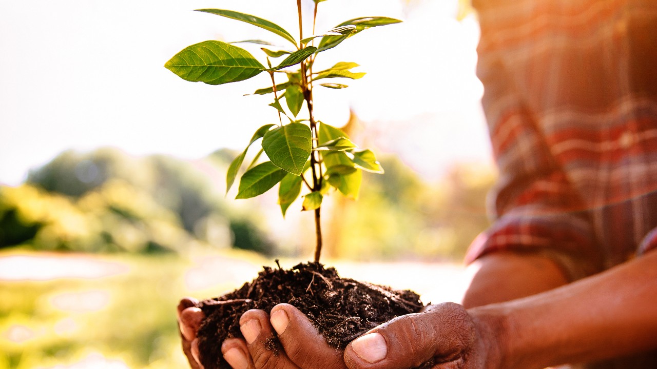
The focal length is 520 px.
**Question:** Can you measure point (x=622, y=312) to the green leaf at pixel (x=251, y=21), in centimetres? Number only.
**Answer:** 39.5

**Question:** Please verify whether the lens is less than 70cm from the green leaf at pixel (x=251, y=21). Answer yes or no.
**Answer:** Yes

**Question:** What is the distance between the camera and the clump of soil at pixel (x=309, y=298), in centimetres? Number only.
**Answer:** 35.9

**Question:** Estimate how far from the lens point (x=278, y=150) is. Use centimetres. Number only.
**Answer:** 31.7

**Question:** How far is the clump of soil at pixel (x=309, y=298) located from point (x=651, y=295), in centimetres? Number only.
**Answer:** 31.1

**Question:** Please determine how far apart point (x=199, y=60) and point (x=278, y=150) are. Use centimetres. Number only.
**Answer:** 7.5

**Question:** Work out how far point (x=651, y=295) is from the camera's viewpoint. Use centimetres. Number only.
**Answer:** 45.4

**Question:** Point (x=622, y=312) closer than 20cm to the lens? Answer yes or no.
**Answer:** No

